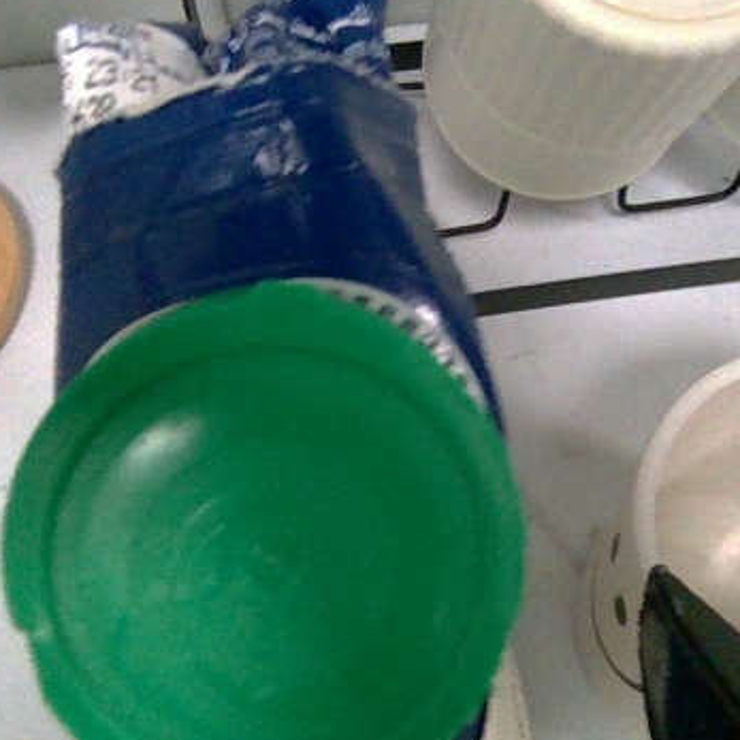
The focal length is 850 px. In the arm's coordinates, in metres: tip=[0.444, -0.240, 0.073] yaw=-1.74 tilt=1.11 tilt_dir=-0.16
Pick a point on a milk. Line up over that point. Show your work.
Milk: at (286, 487)
Spot straight below the gripper: (455, 571)
Gap right in the image: about -0.016 m
Gap up in the image: about -0.013 m, after correcting for the viewing angle (in raw pixels, the point is above the landing spot)
Image right, in the arm's axes = (cos(yaw), sin(yaw)) = (cos(-1.74), sin(-1.74)) = (-0.168, -0.986)
Image up, in the arm's axes = (-sin(yaw), cos(yaw)) = (0.986, -0.168)
Move = gap right * image right + gap up * image up = -0.016 * (-0.168, -0.986) + (-0.013) * (0.986, -0.168) = (-0.010, 0.018) m
Goal = tip + move = (0.444, -0.240) + (-0.010, 0.018) = (0.434, -0.222) m
Distance to move = sqrt((-0.010)^2 + 0.018^2) = 0.021 m
Already lined up (within 0.02 m)? 0.021 >= 0.02, so no
